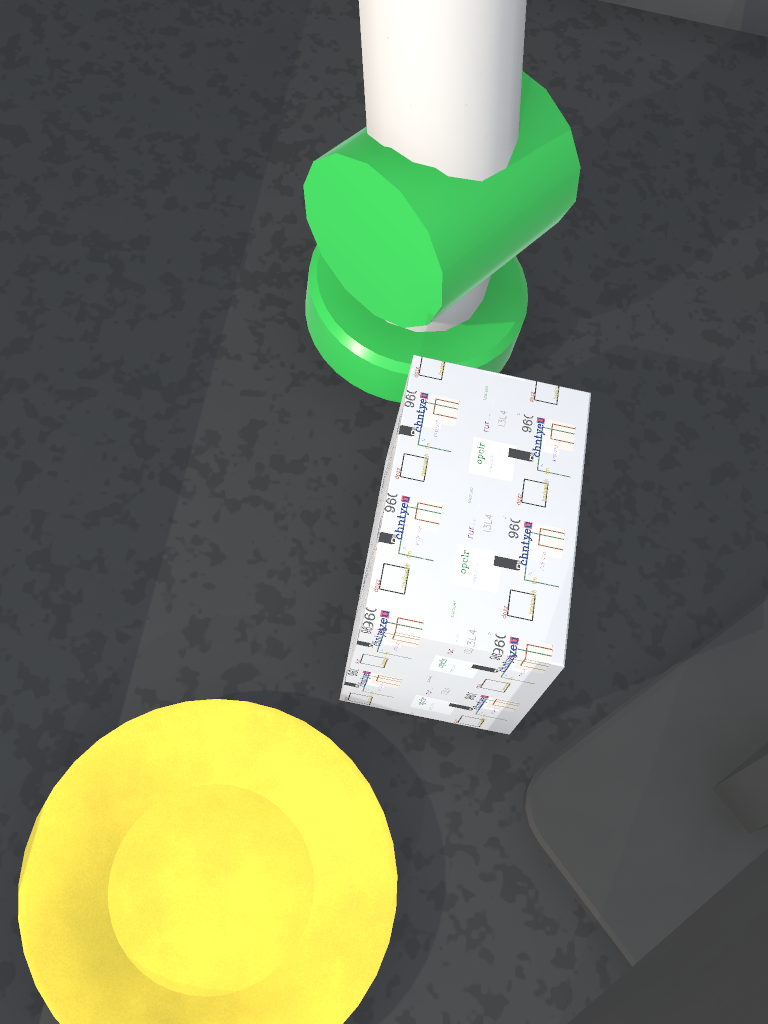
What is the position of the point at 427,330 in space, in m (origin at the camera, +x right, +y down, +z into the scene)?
(0.023, -0.094, 0.593)

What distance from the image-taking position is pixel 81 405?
23.12 inches

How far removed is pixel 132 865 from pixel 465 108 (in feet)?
1.14

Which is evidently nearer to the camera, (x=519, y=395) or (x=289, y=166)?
(x=519, y=395)

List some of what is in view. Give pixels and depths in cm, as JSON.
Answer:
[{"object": "box", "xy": [471, 548], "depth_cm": 46.8}]

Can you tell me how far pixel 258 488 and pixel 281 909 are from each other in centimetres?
20.5

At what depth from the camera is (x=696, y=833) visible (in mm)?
517

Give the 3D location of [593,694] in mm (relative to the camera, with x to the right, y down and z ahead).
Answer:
(101, 88, 552)

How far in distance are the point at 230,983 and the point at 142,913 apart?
47mm

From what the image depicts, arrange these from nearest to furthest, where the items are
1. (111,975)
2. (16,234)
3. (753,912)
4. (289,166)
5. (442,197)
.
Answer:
(753,912)
(111,975)
(442,197)
(16,234)
(289,166)

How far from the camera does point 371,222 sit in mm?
519

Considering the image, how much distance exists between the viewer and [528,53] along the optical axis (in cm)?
74.9

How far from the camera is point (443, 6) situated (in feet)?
1.44

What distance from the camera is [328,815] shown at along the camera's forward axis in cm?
49.9

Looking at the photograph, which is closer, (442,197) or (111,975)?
(111,975)

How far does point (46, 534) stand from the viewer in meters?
0.55

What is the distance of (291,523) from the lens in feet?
1.88

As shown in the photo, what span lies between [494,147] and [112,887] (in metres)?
0.36
